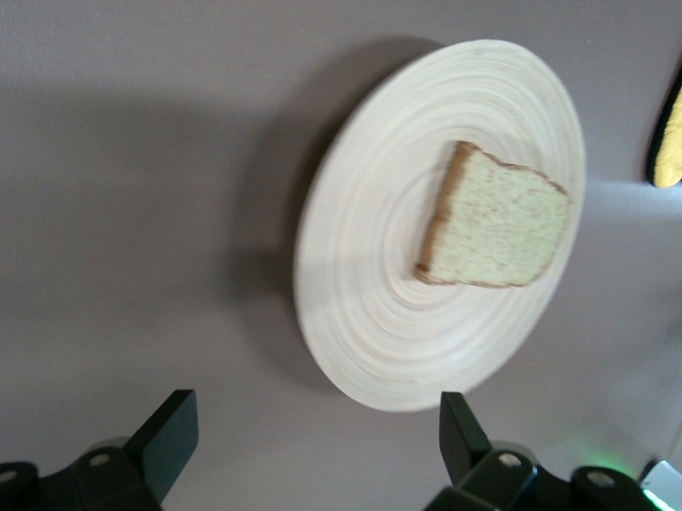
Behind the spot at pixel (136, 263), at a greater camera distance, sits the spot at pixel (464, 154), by 7.3 cm.
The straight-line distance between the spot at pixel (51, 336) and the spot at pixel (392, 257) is 23.5 cm.
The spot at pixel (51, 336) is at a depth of 23.5 cm.
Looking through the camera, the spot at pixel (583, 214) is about 50.0 cm away.
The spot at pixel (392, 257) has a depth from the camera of 33.6 cm.
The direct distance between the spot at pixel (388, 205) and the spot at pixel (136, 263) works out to 17.7 cm.
